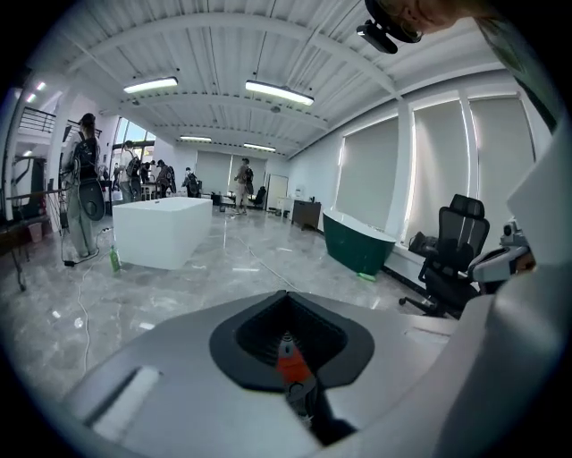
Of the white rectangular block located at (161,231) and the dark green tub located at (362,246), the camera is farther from the dark green tub.
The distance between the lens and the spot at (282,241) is 2.40 m.
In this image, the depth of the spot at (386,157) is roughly 1.90 m.
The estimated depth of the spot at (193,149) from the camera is 4.65 m.
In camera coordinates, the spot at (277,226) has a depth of 3.54 m.
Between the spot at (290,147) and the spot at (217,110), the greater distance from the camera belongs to the spot at (290,147).
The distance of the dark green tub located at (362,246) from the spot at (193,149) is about 6.77 m.
